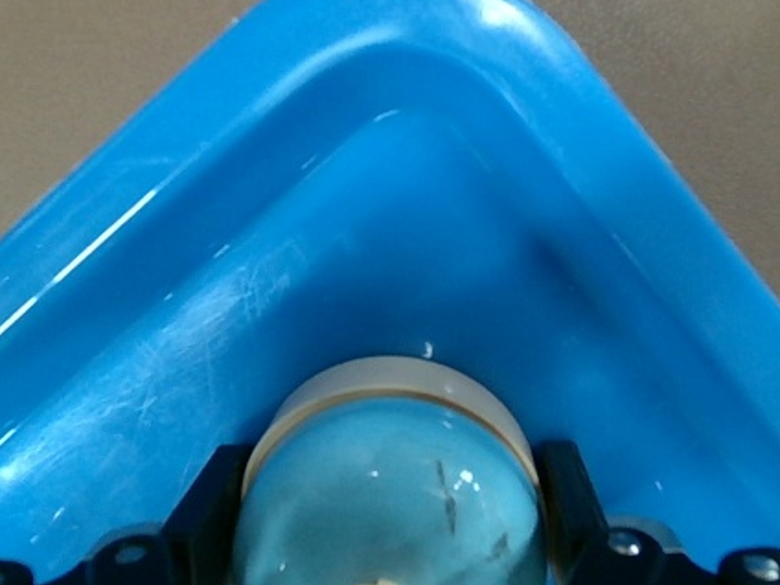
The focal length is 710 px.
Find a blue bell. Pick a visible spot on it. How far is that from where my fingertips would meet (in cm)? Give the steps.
Where the fingertips would meet: pixel (395, 471), depth ≈ 16.4 cm
Blue bell: pixel (394, 479), depth ≈ 11.8 cm
Ahead = object depth − fingertip depth = 11.8 − 16.4 = -4.6 cm
Right of the fingertips ≈ 0.3 cm
Down from the fingertips ≈ -1.5 cm
Straight-line distance = √(ahead² + right² + down²) = √((-4.6)² + 0.3² + (-1.5)²) = 4.8 cm
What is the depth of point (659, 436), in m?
0.151
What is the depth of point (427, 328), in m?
0.149
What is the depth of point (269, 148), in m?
0.124
